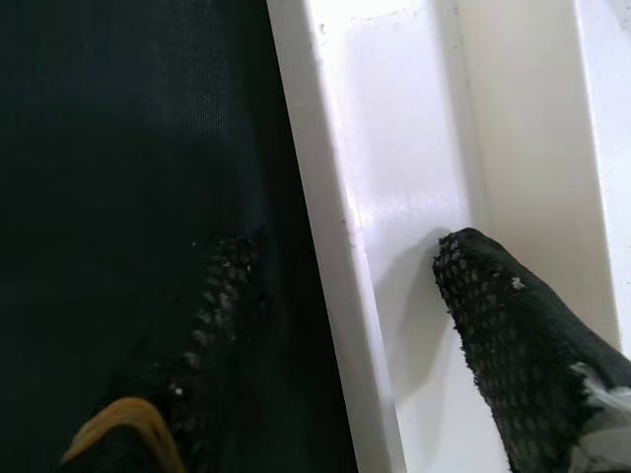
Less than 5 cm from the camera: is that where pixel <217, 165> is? No.
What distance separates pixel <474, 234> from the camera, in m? 0.098 m.
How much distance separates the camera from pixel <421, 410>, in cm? 11.6 cm.
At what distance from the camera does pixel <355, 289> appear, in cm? 7.9 cm.
